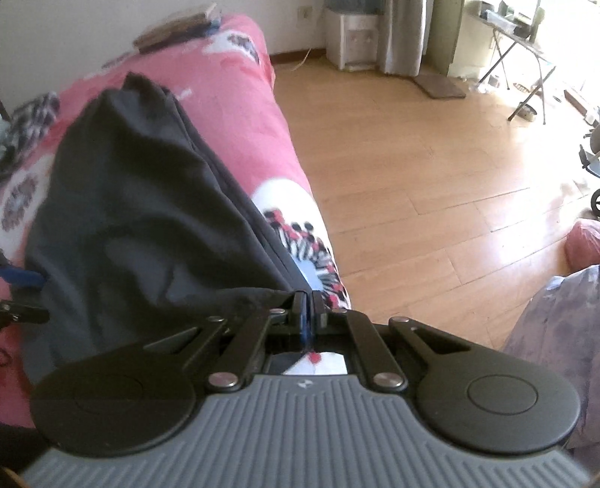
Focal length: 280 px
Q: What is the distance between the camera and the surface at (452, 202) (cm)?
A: 94.3 centimeters
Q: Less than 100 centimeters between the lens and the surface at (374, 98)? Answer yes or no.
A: no
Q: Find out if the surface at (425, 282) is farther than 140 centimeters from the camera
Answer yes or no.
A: no
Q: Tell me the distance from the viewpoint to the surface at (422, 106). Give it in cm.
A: 125.8 centimeters
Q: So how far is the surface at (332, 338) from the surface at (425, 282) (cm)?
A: 79.9 centimeters
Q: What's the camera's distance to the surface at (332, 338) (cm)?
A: 8.9 centimeters
